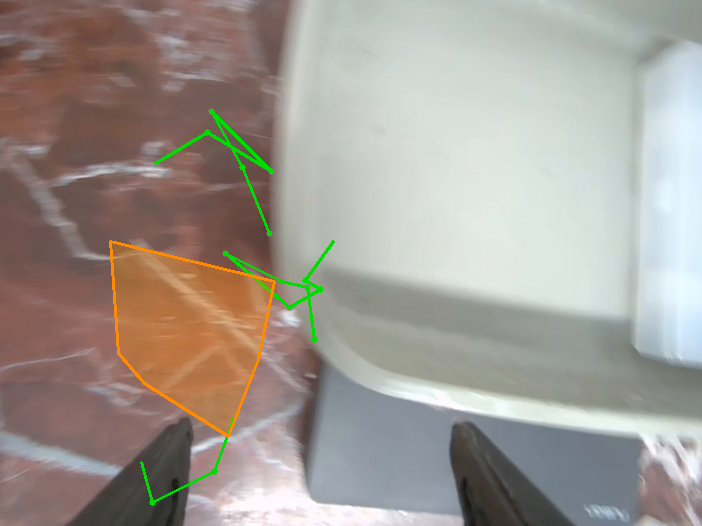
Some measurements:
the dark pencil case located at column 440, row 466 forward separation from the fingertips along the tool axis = 5 cm
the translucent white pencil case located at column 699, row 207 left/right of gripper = Right
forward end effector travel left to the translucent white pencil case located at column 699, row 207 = 14 cm
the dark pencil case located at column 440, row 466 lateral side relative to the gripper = Right
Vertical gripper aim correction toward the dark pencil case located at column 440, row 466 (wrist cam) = Down
